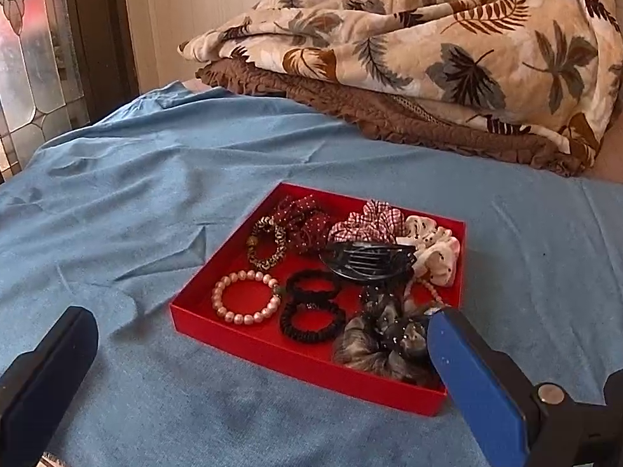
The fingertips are one hundred eighty-one millimetres off the bed.
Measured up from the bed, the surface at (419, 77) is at one hundred twenty-one millimetres.
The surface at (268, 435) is zero millimetres above the bed.
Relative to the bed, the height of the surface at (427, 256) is thirty-four millimetres.
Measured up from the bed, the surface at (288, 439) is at zero millimetres.
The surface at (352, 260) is twenty-three millimetres above the bed.
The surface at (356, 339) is thirty-three millimetres above the bed.
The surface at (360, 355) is twenty-eight millimetres above the bed.
